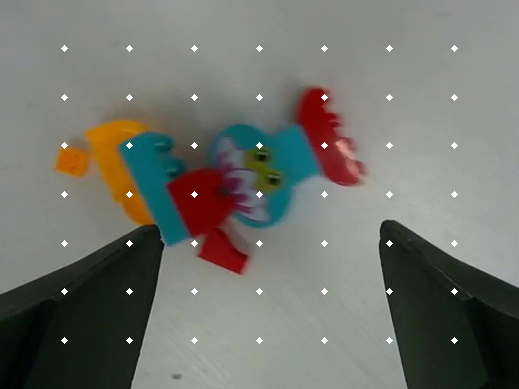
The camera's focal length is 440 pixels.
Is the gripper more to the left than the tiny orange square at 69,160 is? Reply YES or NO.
NO
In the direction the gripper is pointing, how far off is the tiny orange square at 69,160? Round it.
I'd say 11 centimetres.
